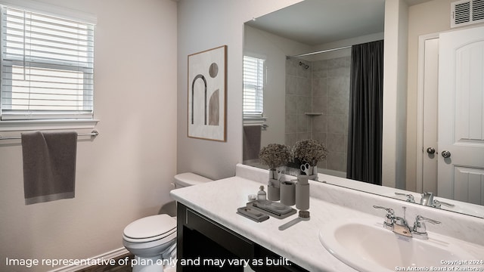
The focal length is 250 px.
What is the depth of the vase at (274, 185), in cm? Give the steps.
Opposite edges: (273, 170), (273, 201)
Real size ≈ 16.8 cm
Size in the image = 201 - 170 = 31 px
Depth = focal length * real size / size in the image = 250 * 16.8 / 31 = 135.5 cm
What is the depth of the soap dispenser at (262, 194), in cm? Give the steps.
Opposite edges: (261, 185), (261, 201)
Real size ≈ 8.4 cm
Size in the image = 201 - 185 = 16 px
Depth = focal length * real size / size in the image = 250 * 8.4 / 16 = 131.2 cm
